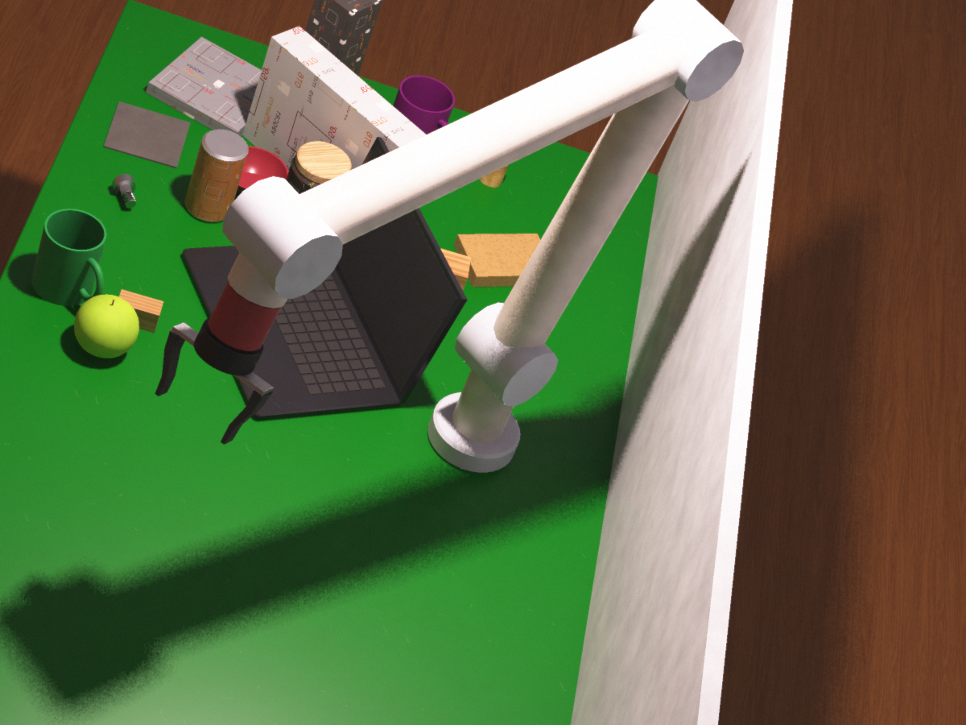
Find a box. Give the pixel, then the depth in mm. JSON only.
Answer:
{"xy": [497, 257], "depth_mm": 3715}

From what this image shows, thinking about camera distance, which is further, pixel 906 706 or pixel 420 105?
pixel 906 706

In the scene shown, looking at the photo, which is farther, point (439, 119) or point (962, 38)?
point (962, 38)

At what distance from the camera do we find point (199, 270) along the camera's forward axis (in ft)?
11.574

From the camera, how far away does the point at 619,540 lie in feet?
10.632

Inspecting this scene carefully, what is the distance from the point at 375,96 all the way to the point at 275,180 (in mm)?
810

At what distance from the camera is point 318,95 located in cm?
363.5

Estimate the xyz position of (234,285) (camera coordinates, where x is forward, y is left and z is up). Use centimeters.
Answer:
(284.6, 27.4, 8.5)

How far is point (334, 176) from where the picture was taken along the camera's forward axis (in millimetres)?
3578

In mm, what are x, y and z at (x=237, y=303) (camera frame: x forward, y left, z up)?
(2849, 272, 65)

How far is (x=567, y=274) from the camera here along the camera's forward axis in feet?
10.631

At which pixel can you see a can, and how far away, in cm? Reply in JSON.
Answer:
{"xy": [216, 175], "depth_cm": 355.8}

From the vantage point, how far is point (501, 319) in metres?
3.306

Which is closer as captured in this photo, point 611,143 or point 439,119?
point 611,143

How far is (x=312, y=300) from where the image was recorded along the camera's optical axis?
354.9 centimetres

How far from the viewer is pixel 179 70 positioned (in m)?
3.809

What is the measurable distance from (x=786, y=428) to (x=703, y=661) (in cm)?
229.9

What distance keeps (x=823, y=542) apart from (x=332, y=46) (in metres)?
1.381

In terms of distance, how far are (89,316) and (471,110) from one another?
1.967 m
